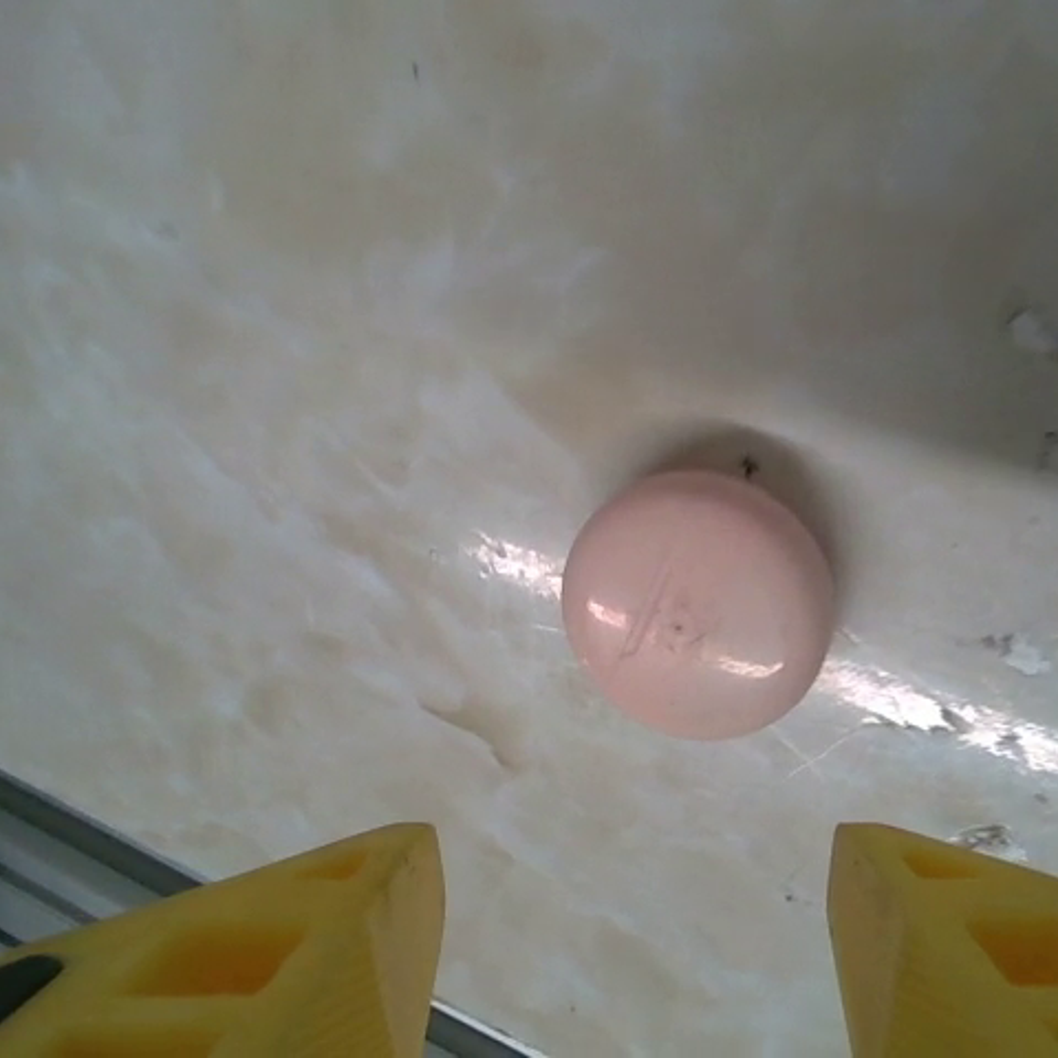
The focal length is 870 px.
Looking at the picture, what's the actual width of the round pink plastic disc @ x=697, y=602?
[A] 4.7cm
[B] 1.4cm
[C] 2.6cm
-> A
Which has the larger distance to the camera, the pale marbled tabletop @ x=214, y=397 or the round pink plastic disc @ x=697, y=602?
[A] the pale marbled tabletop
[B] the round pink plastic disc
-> A
